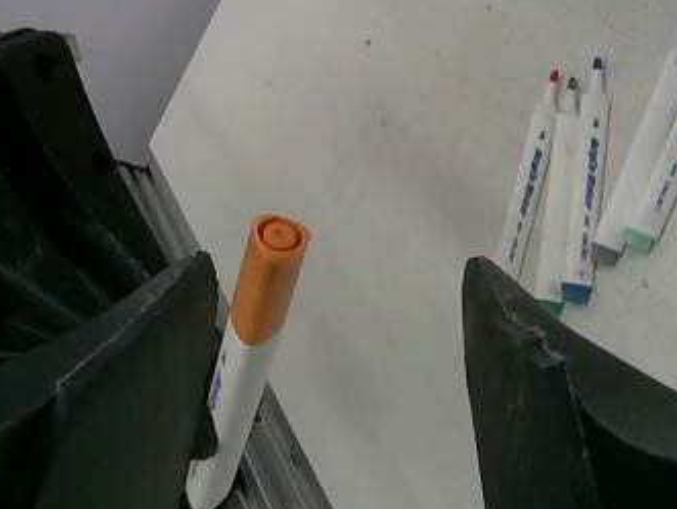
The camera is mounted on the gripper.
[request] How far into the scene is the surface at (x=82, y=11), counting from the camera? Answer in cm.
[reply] 72.3cm.
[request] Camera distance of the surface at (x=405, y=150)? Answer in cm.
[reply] 45.9cm.
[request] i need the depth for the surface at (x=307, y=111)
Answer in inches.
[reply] 21.8in.
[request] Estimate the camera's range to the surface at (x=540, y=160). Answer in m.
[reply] 0.369m.
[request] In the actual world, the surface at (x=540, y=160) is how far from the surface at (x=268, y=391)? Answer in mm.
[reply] 242mm.
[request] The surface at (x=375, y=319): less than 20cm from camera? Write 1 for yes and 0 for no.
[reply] 0
